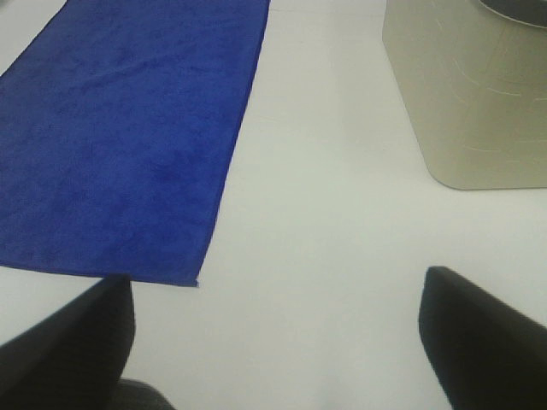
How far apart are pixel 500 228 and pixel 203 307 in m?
0.29

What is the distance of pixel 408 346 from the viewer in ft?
1.14

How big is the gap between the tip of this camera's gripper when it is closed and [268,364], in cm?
24.3

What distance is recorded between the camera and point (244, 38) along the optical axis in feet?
2.03

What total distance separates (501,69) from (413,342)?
0.22 meters

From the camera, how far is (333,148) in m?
0.49

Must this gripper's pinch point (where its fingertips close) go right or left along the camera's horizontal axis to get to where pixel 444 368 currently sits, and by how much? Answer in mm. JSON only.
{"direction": "right", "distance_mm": 42}

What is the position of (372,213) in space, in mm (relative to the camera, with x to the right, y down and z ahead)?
(99, 24, 430)

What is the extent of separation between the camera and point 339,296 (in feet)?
1.23

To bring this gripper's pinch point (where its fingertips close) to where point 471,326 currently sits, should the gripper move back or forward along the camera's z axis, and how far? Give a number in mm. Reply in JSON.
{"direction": "back", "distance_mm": 26}

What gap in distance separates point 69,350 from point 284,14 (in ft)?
2.17

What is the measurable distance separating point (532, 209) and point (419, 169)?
0.11 m

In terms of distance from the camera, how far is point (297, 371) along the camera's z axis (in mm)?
335

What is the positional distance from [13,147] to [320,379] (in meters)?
0.41

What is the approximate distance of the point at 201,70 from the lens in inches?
22.34

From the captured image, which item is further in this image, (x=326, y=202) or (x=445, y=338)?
(x=326, y=202)

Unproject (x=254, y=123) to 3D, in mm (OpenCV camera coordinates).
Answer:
(-23, -81, 514)

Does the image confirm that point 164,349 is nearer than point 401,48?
Yes

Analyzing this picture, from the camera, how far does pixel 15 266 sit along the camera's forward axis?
39.2cm

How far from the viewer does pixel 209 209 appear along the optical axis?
1.415 feet

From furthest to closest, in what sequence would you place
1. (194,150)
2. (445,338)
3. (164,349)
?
(194,150) → (164,349) → (445,338)

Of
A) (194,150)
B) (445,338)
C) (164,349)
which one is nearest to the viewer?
(445,338)

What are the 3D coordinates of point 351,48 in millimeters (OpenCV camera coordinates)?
(111, -203, 614)

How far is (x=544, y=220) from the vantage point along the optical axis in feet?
1.39

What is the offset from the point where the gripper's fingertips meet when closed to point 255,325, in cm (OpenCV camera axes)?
(-1.6, 8.2, 23.8)

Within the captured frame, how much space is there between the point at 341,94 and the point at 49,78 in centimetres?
37.6
